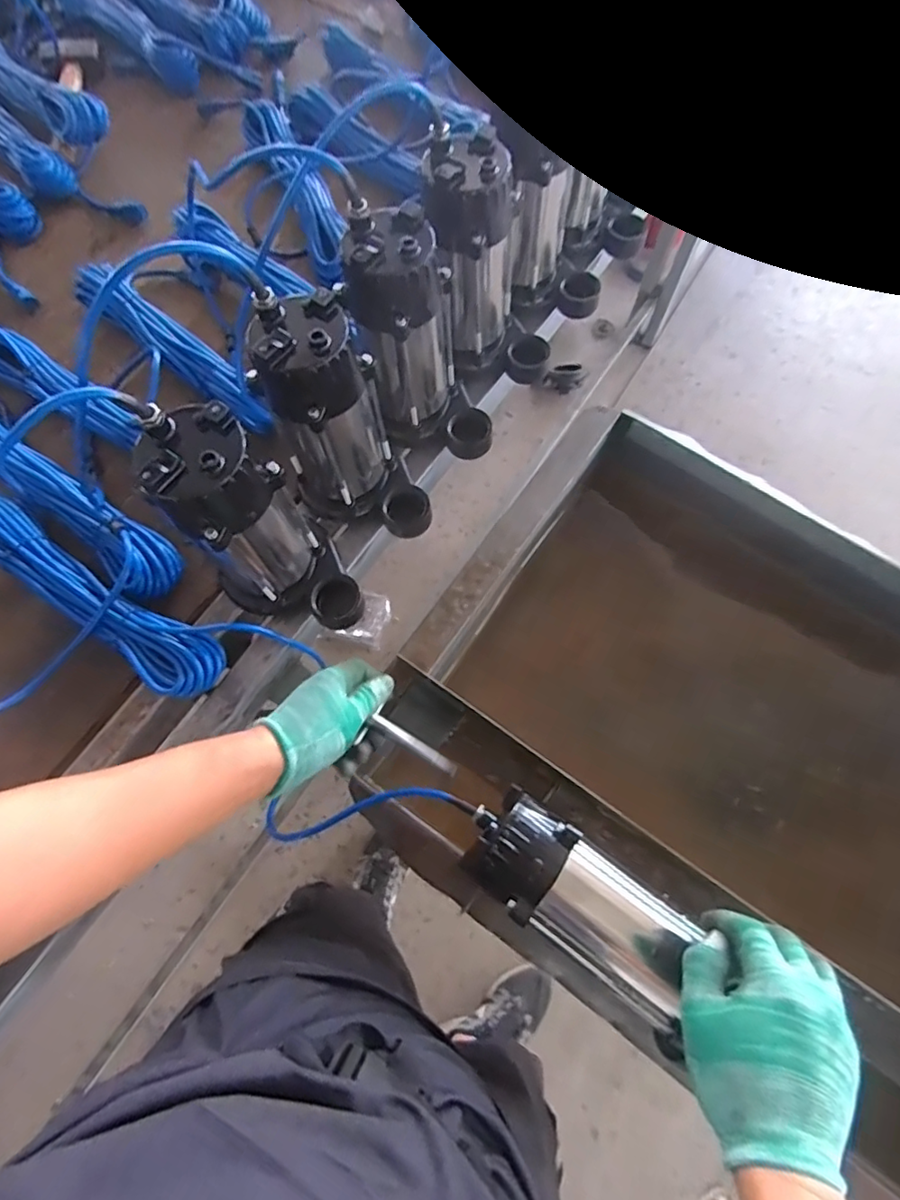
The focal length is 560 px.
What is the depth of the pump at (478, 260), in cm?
62.3
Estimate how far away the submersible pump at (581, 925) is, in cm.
47.5
